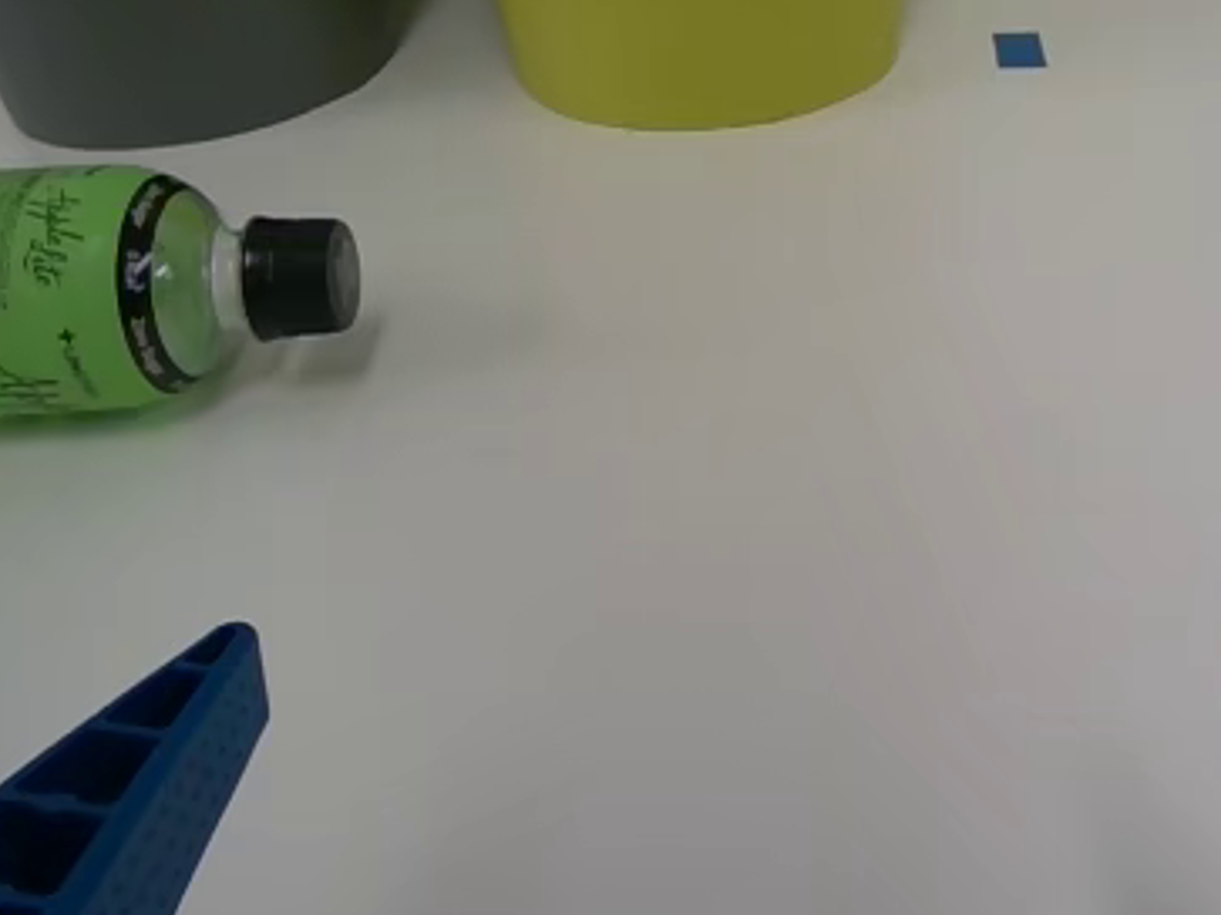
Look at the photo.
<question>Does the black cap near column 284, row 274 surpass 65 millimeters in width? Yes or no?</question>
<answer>No</answer>
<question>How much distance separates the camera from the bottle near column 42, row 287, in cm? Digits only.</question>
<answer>31.1</answer>
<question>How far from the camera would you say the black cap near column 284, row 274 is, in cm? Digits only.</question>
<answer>32.9</answer>
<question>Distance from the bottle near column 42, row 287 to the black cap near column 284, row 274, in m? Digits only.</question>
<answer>0.055</answer>
